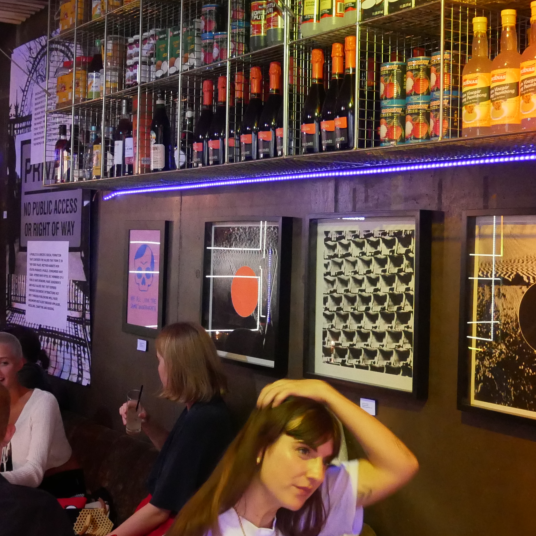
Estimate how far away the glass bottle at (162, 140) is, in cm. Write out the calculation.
Edge pixels: (161, 99), (161, 170)
Actual span ≈ 26.1 cm
Span in pixels = 170 − 99 = 71 px
Focal length ≈ 930 px
Depth = focal length × actual span ÷ span in pixels = 930 × 26.1 ÷ 71 = 341.9 cm
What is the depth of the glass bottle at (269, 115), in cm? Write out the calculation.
Edge pixels: (271, 62), (271, 158)
Actual span ≈ 29.5 cm
Span in pixels = 158 − 62 = 96 px
Depth = focal length × actual span ÷ span in pixels = 930 × 29.5 ÷ 96 = 285.8 cm
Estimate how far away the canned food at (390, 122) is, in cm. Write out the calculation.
Edge pixels: (392, 98), (390, 145)
Actual span ≈ 12.1 cm
Span in pixels = √((392 − 390)² + (145 − 98)²) = 47 px
Depth = focal length × actual span ÷ span in pixels = 930 × 12.1 ÷ 47 = 239.4 cm
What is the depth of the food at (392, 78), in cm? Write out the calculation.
Edge pixels: (392, 60), (392, 100)
Actual span ≈ 10.3 cm
Span in pixels = 100 − 60 = 40 px
Depth = focal length × actual span ÷ span in pixels = 930 × 10.3 ÷ 40 = 239.5 cm
